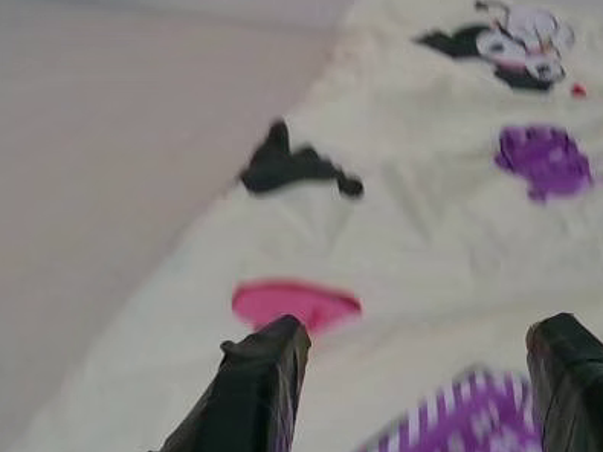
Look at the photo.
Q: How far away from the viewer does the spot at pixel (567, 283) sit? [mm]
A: 374
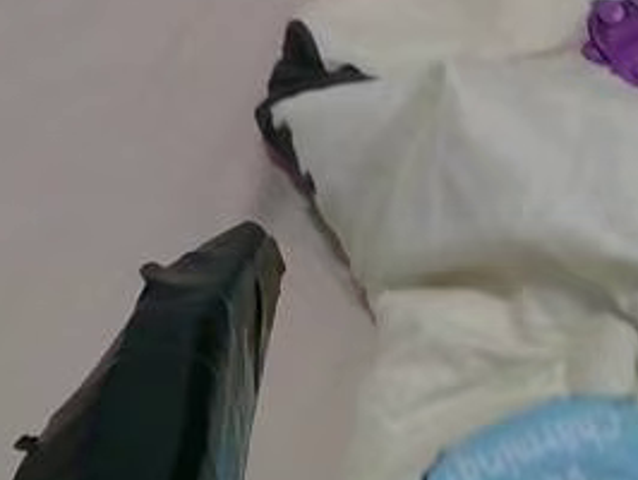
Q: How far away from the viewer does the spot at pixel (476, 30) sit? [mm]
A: 625
